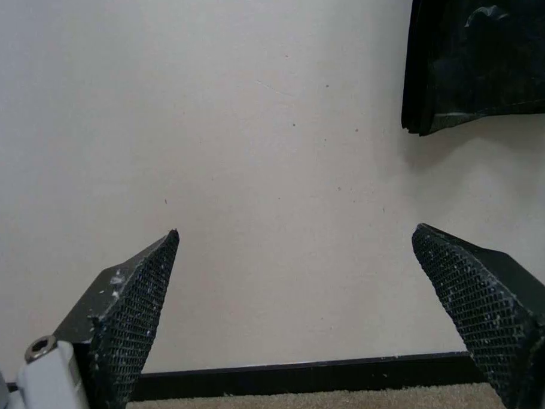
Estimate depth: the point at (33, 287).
Roughly 62.0 centimetres from the viewpoint.
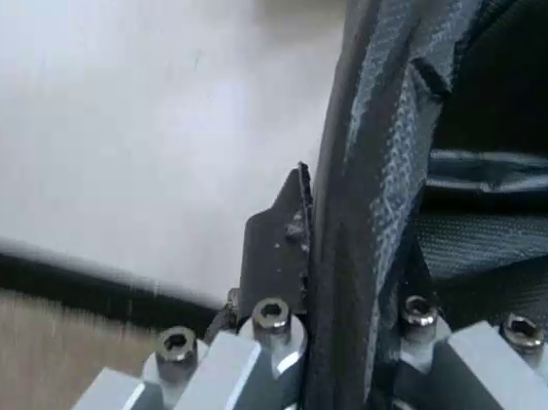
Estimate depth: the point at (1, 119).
Roughly 47.9 centimetres from the viewpoint.
